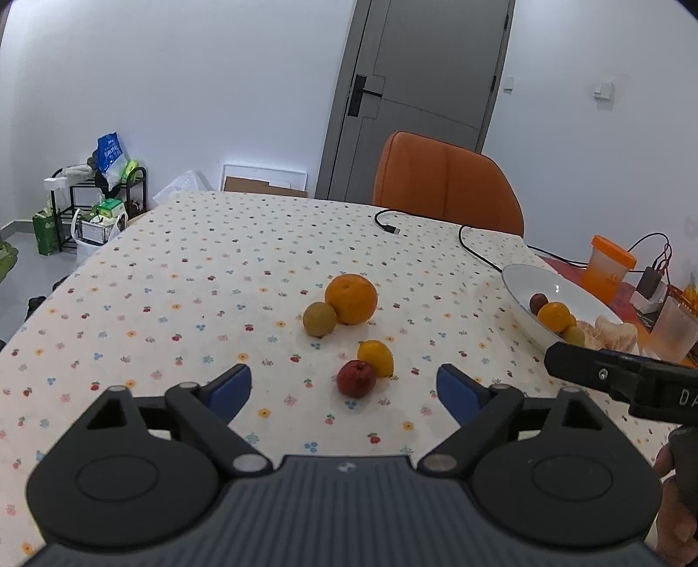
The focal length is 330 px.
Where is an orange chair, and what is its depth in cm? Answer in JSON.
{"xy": [444, 182], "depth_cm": 75.1}
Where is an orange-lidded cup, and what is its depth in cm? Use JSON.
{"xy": [609, 268], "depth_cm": 43.1}
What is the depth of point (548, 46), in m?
0.971
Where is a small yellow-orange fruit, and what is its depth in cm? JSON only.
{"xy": [376, 357], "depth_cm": 21.4}
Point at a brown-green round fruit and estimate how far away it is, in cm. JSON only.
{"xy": [319, 320], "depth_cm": 23.8}
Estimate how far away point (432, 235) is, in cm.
50.8
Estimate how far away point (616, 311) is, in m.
0.453
